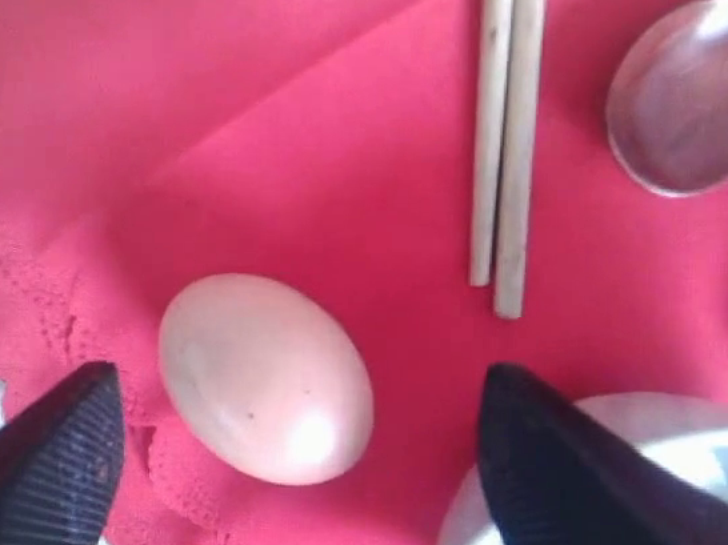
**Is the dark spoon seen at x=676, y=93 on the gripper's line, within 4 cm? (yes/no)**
no

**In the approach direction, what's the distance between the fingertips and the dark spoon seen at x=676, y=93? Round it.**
5 cm

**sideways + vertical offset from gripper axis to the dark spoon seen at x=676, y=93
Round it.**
right by 8 cm, up by 5 cm

